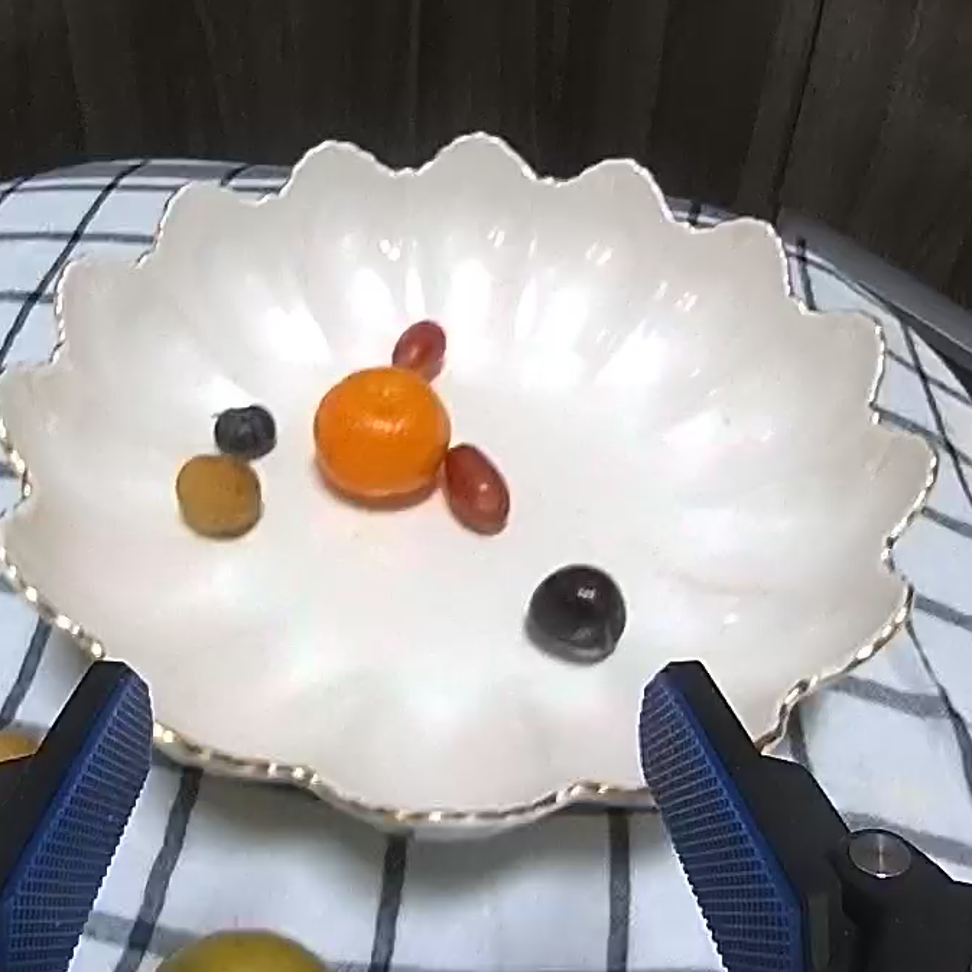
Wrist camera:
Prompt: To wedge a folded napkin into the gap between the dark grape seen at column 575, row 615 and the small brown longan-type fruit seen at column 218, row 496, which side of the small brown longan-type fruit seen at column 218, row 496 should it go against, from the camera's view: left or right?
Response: right

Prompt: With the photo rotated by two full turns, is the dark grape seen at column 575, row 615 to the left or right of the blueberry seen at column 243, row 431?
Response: right

